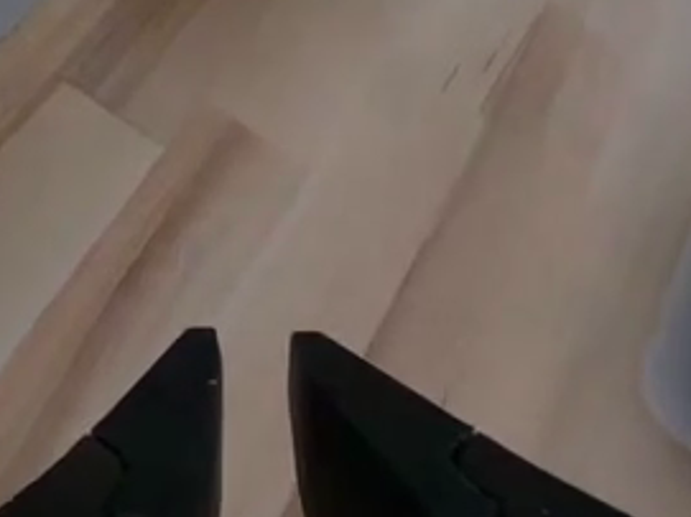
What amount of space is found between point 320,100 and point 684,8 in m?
0.194

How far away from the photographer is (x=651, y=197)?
353 mm

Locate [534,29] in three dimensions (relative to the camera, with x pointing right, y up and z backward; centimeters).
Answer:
(7.6, 9.5, -36.0)

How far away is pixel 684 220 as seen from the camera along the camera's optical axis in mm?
356

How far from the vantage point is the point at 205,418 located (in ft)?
0.257

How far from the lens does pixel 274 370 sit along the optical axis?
0.264m

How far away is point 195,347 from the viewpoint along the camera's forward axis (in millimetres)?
97

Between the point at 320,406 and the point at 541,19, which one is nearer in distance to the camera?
the point at 320,406

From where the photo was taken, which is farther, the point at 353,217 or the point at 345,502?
the point at 353,217

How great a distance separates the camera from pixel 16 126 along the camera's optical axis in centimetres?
25.3

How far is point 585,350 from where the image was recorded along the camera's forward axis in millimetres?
316

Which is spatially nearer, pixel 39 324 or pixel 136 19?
pixel 39 324

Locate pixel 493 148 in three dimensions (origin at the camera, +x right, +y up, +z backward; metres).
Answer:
(0.054, 0.042, -0.330)

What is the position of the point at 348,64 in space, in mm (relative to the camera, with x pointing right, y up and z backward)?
(0, 73, -315)

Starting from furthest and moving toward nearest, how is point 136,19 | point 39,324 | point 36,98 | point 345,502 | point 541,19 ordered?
point 541,19 > point 136,19 > point 36,98 > point 39,324 > point 345,502

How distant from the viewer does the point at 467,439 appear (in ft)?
0.255

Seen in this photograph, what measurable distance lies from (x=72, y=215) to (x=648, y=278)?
21.7cm

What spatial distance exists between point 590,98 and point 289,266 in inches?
6.18

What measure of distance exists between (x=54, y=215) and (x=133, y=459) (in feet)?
0.651

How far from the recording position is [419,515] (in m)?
0.065

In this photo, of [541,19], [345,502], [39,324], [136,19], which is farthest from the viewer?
[541,19]

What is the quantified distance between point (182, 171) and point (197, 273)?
0.036 m

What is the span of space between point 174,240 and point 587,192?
166 millimetres
